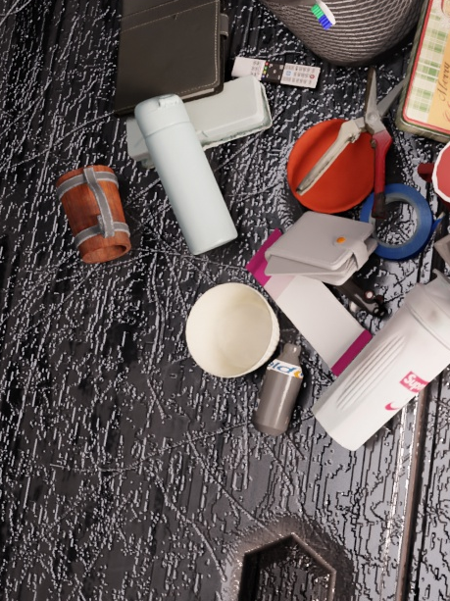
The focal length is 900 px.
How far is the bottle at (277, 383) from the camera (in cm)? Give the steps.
Opposite edges: (294, 343), (267, 434)
Physical span across the view ≈ 11.5 cm
Span in pixels = √((294 − 267)² + (434 − 343)²) = 95 px
Distance from the camera = focal length × physical span ÷ span in pixels = 900 × 11.5 ÷ 95 = 108.9 cm
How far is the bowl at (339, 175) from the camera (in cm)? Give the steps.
Opposite edges: (331, 119), (331, 214)
Physical span across the view ≈ 12.0 cm
Span in pixels = 214 − 119 = 95 px
Distance from the camera = focal length × physical span ÷ span in pixels = 900 × 12.0 ÷ 95 = 113.7 cm
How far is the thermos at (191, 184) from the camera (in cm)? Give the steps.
Opposite edges: (154, 98), (216, 248)
Physical span across the view ≈ 20.8 cm
Span in pixels = √((216 − 154)² + (248 − 98)²) = 162 px
Distance from the camera = focal length × physical span ÷ span in pixels = 900 × 20.8 ÷ 162 = 115.6 cm
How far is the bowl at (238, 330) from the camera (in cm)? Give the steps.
Opposite edges: (231, 282), (231, 378)
Physical span across the view ≈ 11.9 cm
Span in pixels = 378 − 282 = 96 px
Distance from the camera = focal length × physical span ÷ span in pixels = 900 × 11.9 ÷ 96 = 111.6 cm
